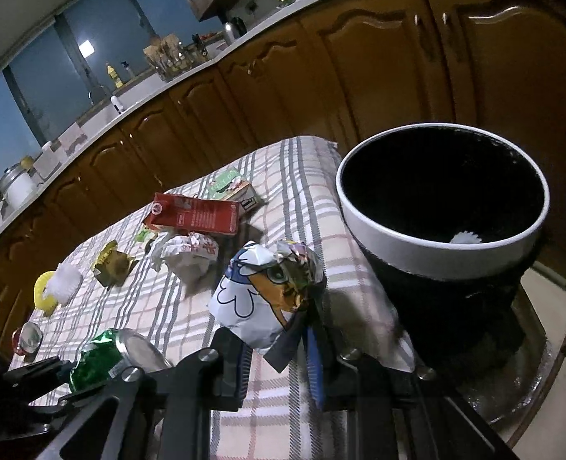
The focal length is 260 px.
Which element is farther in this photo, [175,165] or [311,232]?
[175,165]

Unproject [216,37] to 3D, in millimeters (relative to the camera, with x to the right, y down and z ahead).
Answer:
(-506, -1516, 1553)

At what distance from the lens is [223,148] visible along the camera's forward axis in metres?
1.565

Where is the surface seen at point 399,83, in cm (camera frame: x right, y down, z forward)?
(31.3, -39.3, 55.5)

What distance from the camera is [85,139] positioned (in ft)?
4.715

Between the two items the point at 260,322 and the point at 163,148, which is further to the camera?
the point at 163,148

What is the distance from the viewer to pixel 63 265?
380 mm

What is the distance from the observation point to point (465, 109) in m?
0.441

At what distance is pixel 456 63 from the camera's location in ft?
1.237

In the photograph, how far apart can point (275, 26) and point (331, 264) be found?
956mm

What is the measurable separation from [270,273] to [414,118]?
704 mm

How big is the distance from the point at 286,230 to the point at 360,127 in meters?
0.732

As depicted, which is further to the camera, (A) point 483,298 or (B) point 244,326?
(A) point 483,298

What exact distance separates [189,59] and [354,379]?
6.811 feet

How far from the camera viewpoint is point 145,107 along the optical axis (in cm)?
122.8

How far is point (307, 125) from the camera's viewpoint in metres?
1.077

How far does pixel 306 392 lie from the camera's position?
0.397 ft

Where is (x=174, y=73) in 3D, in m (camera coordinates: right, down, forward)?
(-0.781, -1.159, 1.515)

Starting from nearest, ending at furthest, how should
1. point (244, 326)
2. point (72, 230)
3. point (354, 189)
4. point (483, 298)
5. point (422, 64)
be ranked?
1. point (244, 326)
2. point (483, 298)
3. point (354, 189)
4. point (422, 64)
5. point (72, 230)

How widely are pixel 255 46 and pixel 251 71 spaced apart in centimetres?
18.0

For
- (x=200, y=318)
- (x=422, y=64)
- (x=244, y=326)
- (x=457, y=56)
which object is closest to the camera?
(x=244, y=326)

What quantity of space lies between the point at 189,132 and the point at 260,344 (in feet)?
5.188

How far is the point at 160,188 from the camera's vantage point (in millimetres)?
1455
